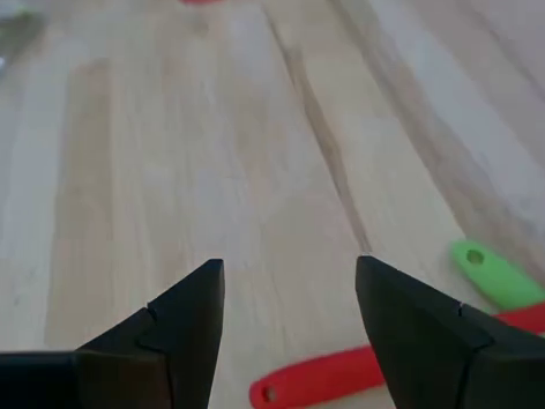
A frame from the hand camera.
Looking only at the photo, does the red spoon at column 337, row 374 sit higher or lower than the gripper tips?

Lower

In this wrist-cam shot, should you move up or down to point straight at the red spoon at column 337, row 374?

Down

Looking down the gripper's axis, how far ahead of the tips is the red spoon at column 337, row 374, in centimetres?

2.4cm

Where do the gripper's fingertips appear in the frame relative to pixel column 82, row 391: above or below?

Above

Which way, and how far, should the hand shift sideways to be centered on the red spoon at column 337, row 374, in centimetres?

Right: 2.5cm

